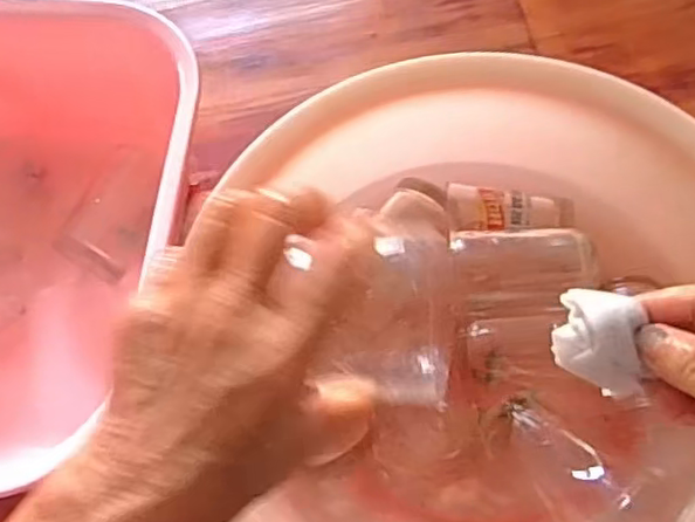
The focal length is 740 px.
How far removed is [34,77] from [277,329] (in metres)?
0.37

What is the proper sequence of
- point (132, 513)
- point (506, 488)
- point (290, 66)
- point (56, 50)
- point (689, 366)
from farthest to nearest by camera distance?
point (290, 66), point (56, 50), point (506, 488), point (689, 366), point (132, 513)

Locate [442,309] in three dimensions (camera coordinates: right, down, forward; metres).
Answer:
(0.059, 0.030, 0.460)

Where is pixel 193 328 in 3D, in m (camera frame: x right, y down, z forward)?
(-0.052, 0.023, 0.248)

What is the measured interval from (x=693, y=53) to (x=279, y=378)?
465mm

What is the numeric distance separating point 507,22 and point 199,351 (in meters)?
0.43

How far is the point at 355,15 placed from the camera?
603 mm

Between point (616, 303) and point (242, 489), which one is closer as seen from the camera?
point (242, 489)

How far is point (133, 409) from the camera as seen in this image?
9.77 inches

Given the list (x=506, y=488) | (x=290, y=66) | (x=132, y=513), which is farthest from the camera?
(x=290, y=66)

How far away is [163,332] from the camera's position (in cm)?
25.1

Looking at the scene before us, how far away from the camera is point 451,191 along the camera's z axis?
472 millimetres

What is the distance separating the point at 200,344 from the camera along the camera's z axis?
246mm

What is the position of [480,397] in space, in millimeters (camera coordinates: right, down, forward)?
(81, 83, 451)

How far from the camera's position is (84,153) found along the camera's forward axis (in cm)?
56.2

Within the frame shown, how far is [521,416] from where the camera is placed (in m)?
0.42

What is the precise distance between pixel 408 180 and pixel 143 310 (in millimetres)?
256

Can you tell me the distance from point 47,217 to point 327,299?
377mm

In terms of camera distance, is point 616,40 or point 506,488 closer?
point 506,488

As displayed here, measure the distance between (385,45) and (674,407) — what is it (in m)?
0.36

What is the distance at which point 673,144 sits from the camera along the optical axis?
0.42 meters

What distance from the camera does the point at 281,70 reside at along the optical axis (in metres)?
0.58

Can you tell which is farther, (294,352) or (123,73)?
(123,73)
